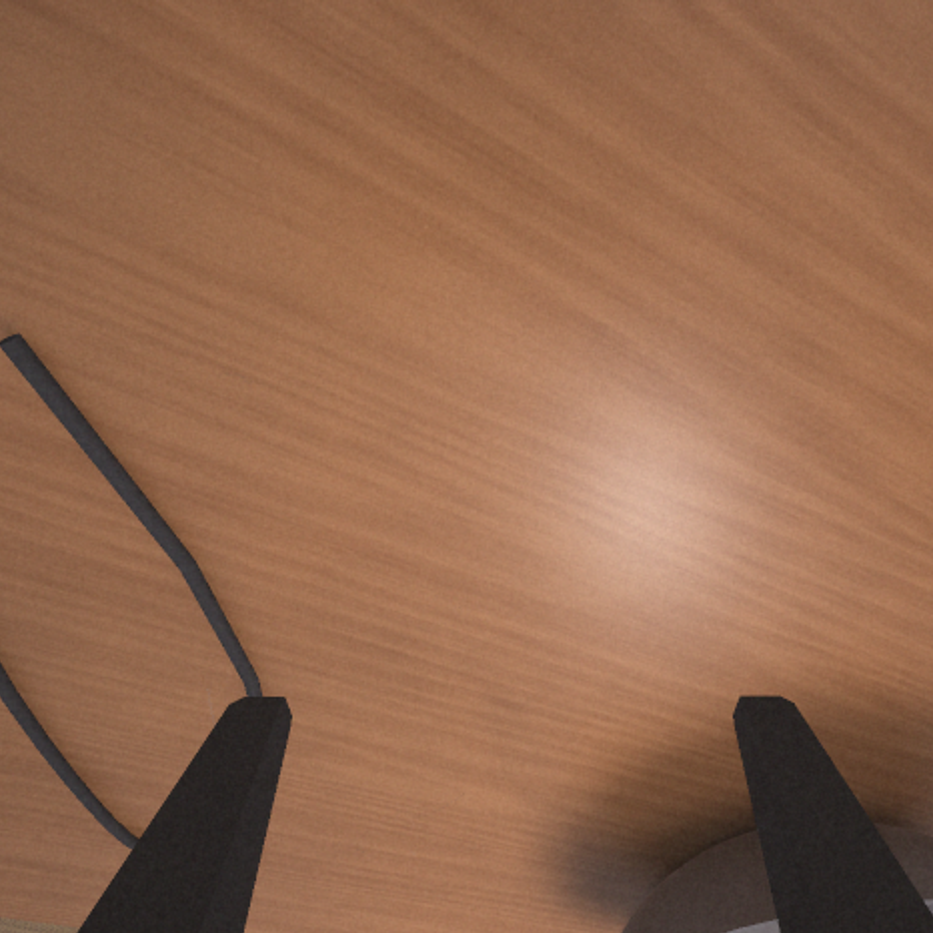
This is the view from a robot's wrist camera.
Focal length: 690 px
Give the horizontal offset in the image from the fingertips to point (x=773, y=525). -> right 6.0 cm
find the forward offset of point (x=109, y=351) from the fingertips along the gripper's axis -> 6.3 cm
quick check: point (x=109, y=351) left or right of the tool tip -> left
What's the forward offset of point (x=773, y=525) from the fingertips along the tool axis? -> 6.6 cm
